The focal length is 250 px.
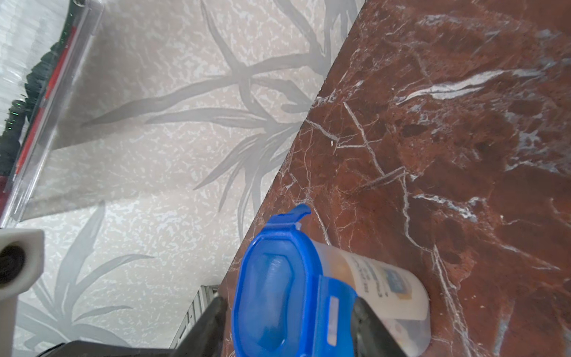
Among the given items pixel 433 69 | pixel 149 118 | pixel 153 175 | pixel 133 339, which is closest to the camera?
pixel 433 69

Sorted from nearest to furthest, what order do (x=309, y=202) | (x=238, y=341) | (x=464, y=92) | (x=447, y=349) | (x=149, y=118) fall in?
(x=238, y=341) → (x=447, y=349) → (x=464, y=92) → (x=309, y=202) → (x=149, y=118)

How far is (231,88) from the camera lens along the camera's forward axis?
1.439ft

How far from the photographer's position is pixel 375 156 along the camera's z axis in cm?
30.1

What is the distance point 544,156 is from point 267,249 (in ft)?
0.70

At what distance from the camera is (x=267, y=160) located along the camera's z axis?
20.72 inches

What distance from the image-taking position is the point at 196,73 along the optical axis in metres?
0.41

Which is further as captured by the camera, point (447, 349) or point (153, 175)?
point (153, 175)

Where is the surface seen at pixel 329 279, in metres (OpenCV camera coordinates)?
(0.024, 0.051, 0.139)

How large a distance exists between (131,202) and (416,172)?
0.46 meters

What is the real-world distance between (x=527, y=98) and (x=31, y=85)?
50.7 centimetres

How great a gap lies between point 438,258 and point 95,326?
0.65m

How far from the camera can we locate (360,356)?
8.6cm

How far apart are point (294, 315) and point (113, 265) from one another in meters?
0.49

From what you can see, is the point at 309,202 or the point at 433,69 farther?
the point at 309,202

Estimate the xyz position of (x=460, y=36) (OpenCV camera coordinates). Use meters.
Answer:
(0.188, -0.143, 0.258)

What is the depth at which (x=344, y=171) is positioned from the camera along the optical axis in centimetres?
33.6

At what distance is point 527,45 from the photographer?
20.8 cm

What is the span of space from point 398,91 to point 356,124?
0.07 meters

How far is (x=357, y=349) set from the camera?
8.9 cm

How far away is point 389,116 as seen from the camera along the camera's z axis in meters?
0.30

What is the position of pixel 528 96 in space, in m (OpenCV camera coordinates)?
(0.199, -0.063, 0.199)
